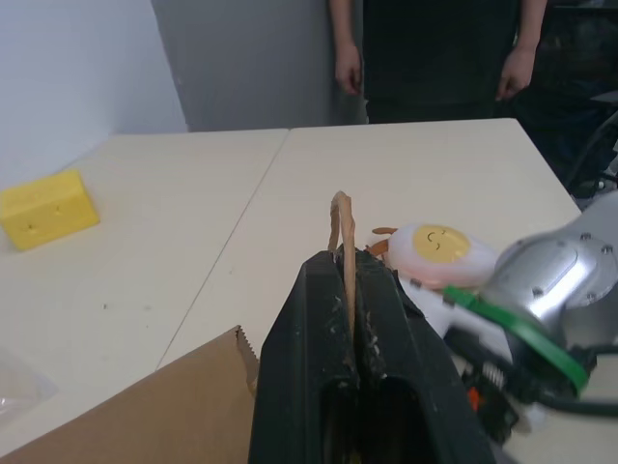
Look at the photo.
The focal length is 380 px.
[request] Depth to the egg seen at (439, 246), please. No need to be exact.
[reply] Somewhere near 13 inches.
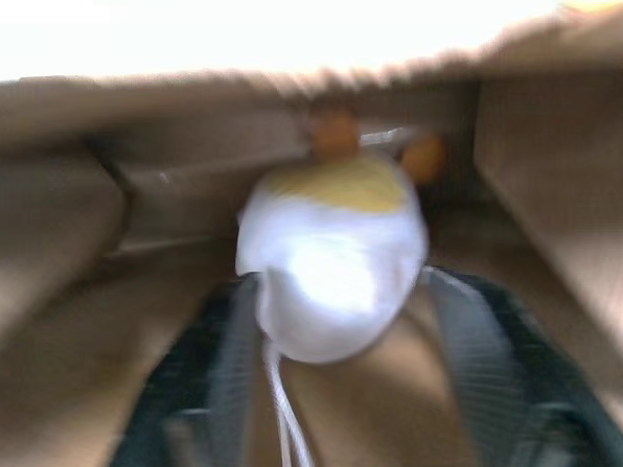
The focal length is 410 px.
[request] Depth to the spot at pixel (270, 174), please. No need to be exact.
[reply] Somewhere near 6 inches.
